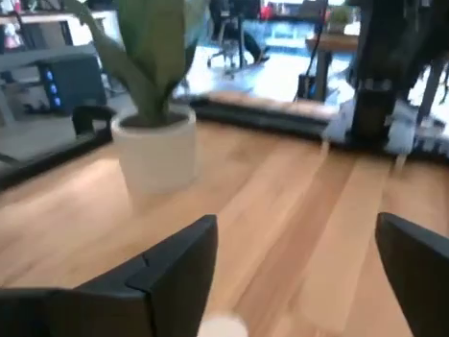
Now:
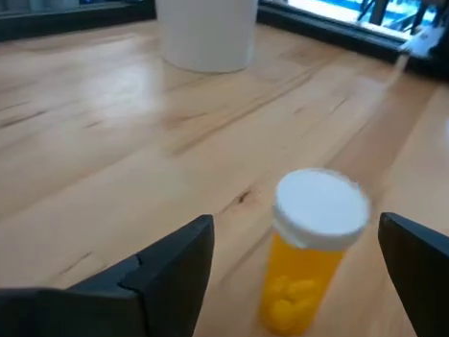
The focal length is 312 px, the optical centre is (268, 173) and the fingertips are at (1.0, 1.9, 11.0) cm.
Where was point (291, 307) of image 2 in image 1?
out of view
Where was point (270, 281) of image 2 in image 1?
out of view
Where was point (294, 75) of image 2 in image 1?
[236, 177]
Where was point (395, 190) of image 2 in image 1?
[312, 277]
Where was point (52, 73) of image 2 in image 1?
[34, 221]
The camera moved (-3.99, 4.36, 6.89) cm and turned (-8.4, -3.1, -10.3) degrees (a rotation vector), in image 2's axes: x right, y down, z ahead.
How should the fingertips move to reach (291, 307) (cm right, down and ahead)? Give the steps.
Match in image 1: out of view, so can't triangulate
Estimated depth ~ 10.3 cm
Right of the camera = (x - centre x) * depth / focal length = (291 - 268) * 10.3 / 312 = 0.8 cm
Down from the camera = (y - centre y) * depth / focal length = (307 - 173) * 10.3 / 312 = 4.4 cm
From the fingertips = (right, down, depth) - fingertips = (0.8, 4.4, 10.3) - (1.0, 1.9, 11.0) = (-0.2, 2.5, -0.7) cm
Between the fingers? no
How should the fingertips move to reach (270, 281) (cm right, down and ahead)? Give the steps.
Match in image 1: out of view, so can't triangulate
Estimated depth ~ 10.5 cm
Right of the camera = (x - centre x) * depth / focal length = (270 - 268) * 10.5 / 312 = 0.1 cm
Down from the camera = (y - centre y) * depth / focal length = (281 - 173) * 10.5 / 312 = 3.6 cm
From the fingertips = (right, down, depth) - fingertips = (0.1, 3.6, 10.5) - (1.0, 1.9, 11.0) = (-0.9, 1.7, -0.5) cm
Between the fingers? maybe
